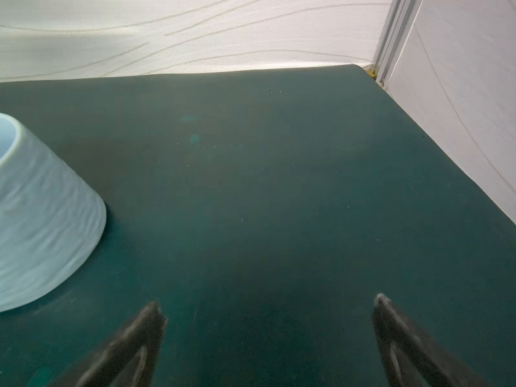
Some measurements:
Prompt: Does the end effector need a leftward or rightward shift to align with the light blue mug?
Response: left

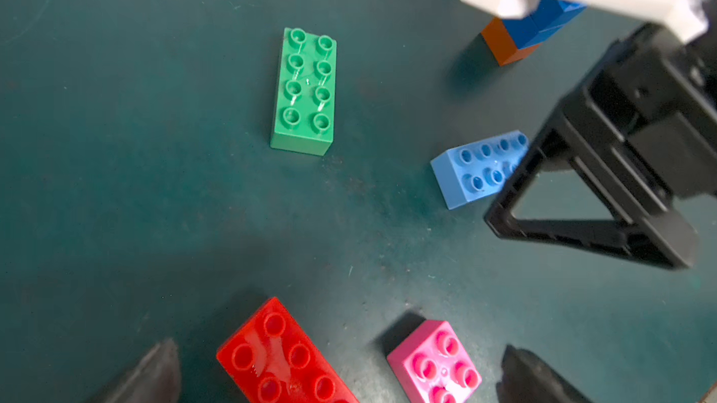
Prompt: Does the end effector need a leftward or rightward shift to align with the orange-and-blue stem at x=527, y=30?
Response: right

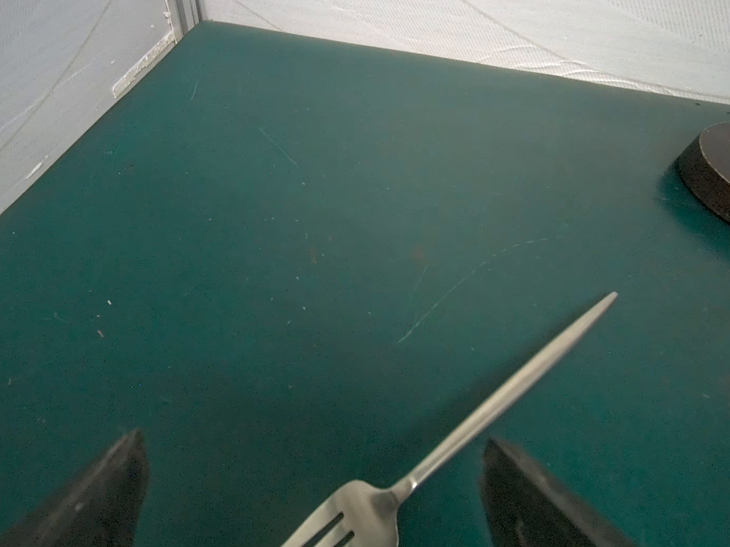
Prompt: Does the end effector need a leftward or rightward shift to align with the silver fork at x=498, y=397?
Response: right

